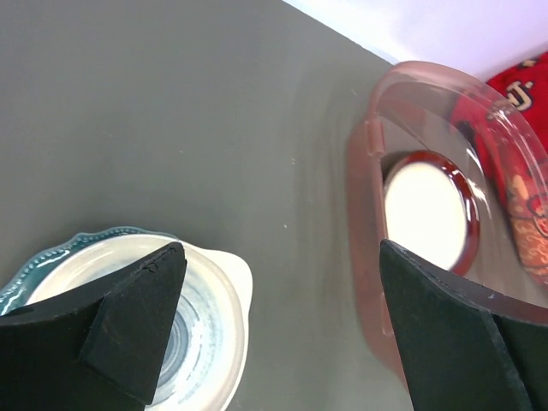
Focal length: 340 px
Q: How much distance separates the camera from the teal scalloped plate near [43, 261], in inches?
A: Roughly 11.1 in.
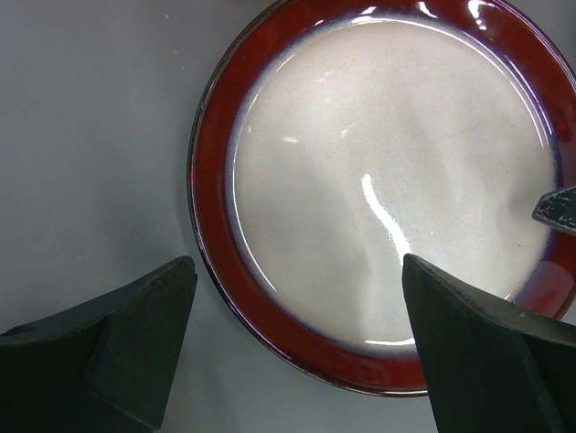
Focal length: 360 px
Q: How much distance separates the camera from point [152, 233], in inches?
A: Roughly 6.9 in.
